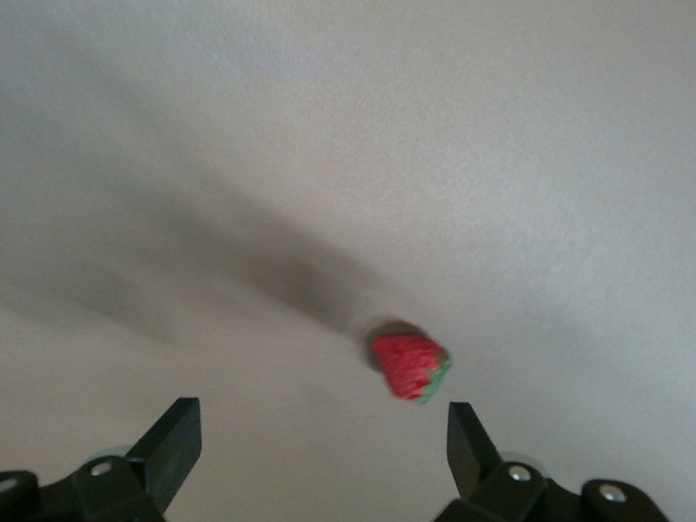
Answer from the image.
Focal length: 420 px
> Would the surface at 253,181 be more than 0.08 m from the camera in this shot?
yes
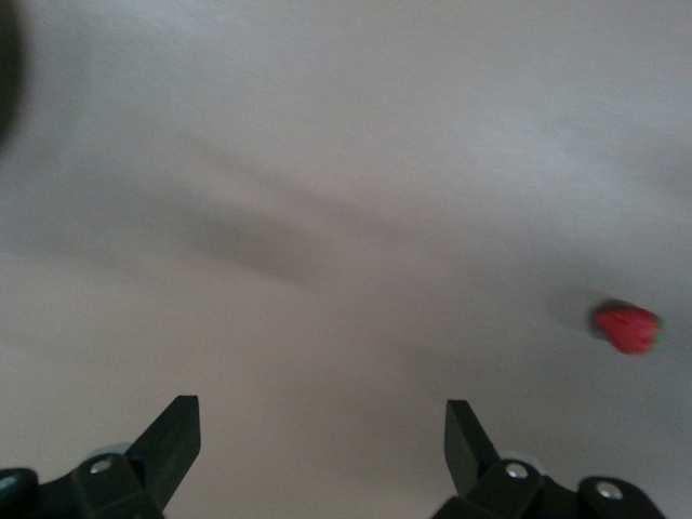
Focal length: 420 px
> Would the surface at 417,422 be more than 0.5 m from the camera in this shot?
no
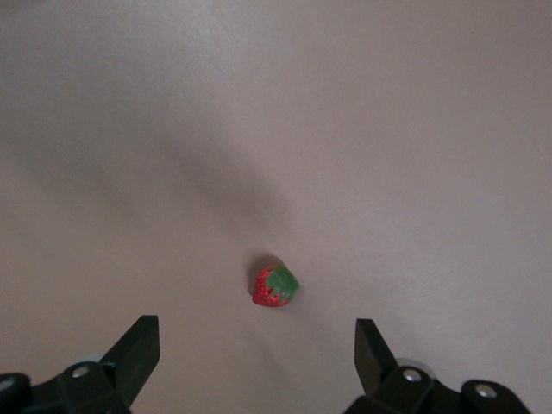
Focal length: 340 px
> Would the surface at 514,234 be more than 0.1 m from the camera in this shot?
yes
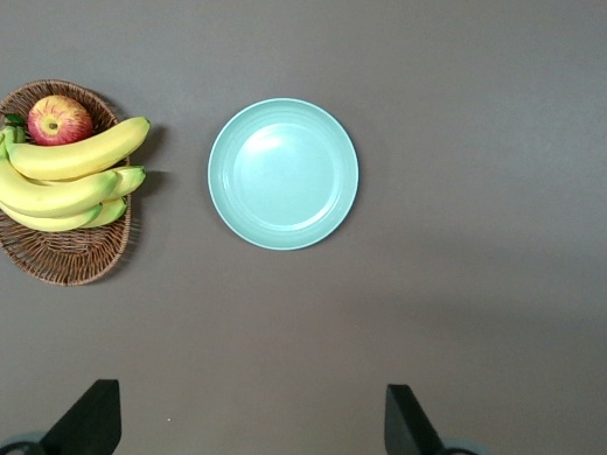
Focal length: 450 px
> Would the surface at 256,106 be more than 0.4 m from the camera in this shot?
yes
